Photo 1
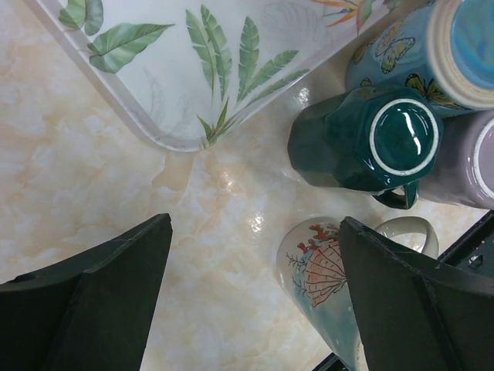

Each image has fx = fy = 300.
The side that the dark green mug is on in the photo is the right.
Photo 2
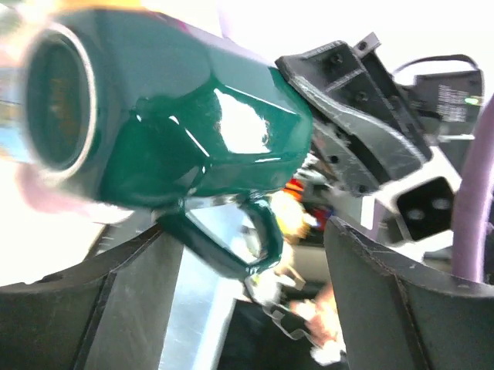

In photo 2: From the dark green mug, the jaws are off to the right as seen in the photo.
